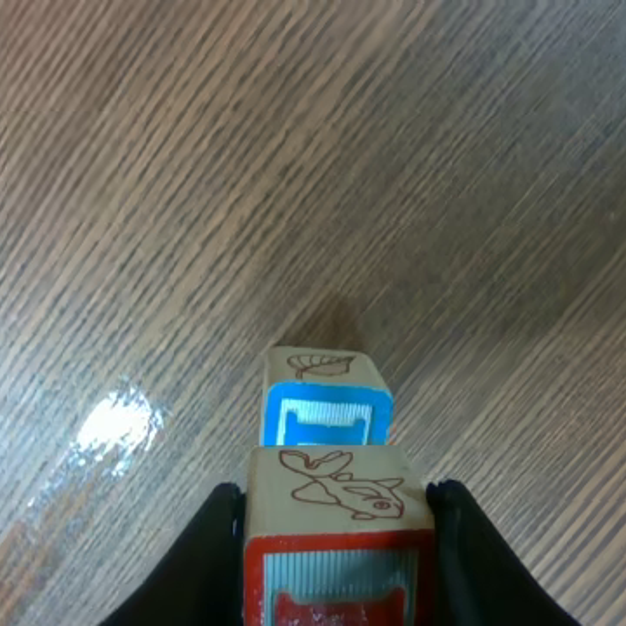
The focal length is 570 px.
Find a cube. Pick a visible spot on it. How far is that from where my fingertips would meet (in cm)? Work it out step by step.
Where the fingertips would meet: at (335, 514), depth ≈ 9.5 cm
Cube: at (338, 519), depth ≈ 8.2 cm
Ahead = object depth - fingertip depth = 8.2 - 9.5 = -1.3 cm
Right of the fingertips ≈ 0.0 cm
Down from the fingertips ≈ -0.4 cm
Total distance = √(ahead² + right² + down²) = √((-1.3)² + 0.0² + (-0.4)²) = 1.4 cm
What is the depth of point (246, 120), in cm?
14.4
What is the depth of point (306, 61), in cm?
14.2
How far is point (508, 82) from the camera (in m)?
0.150
